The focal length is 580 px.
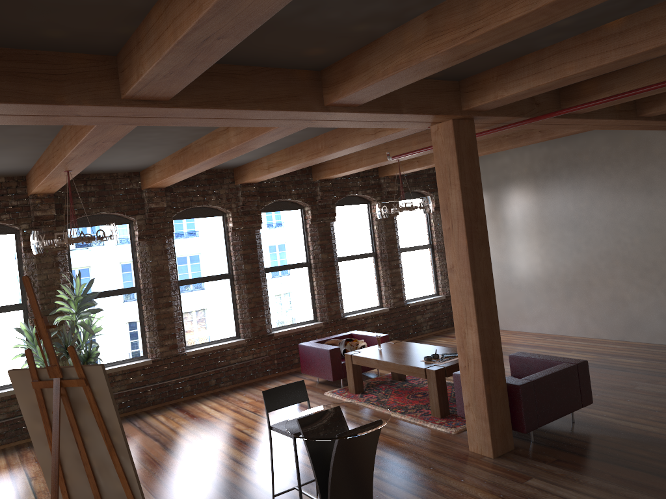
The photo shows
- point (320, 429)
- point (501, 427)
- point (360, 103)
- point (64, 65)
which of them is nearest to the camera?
point (64, 65)

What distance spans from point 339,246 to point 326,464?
6620 mm

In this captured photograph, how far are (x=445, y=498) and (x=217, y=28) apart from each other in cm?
389

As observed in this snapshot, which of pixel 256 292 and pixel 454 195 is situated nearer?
pixel 454 195

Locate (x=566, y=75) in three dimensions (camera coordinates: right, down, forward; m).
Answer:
(1.72, -1.09, 4.25)

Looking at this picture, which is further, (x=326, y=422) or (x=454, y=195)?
(x=454, y=195)

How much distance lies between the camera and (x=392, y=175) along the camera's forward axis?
1072cm

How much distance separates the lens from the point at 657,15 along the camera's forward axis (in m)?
3.69

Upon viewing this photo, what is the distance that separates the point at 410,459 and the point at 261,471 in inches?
55.8

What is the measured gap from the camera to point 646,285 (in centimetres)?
858

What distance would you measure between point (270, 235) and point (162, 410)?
321 cm

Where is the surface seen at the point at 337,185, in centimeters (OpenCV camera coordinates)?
(9, -67, 1025)

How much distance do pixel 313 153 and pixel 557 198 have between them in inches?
187

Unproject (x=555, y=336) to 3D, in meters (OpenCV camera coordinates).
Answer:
(3.78, 1.94, 9.77)

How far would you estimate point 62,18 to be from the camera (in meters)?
2.86

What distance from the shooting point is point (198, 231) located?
29.5ft

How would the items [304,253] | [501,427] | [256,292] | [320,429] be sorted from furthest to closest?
1. [304,253]
2. [256,292]
3. [501,427]
4. [320,429]

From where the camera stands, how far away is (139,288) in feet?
27.5

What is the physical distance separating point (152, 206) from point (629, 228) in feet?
23.2

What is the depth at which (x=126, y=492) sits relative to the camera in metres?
3.61

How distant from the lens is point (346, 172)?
361 inches

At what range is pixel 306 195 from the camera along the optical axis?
32.4ft
